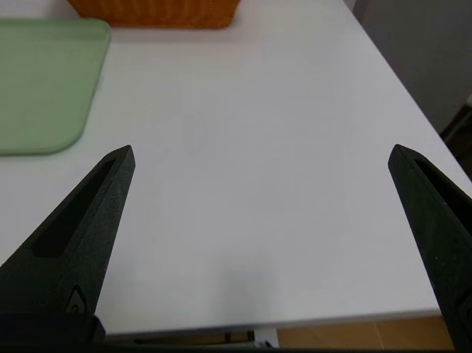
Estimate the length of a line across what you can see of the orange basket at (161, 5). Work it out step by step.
Physical size ≈ 23.3 cm
Edge pixels: (72, 5), (237, 5)
Apparent size = 237 − 72 = 165 px
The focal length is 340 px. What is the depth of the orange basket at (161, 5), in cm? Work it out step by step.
Distance from the camera = focal length × physical size ÷ apparent size = 340 × 23.3 ÷ 165 = 48.0 cm
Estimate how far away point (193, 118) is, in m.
0.37
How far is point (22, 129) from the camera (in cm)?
34.1
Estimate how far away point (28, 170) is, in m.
0.31
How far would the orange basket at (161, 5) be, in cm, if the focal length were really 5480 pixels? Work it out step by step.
Distance from the camera = focal length × physical size ÷ apparent size = 5480 × 23.3 ÷ 165 = 773.8 cm
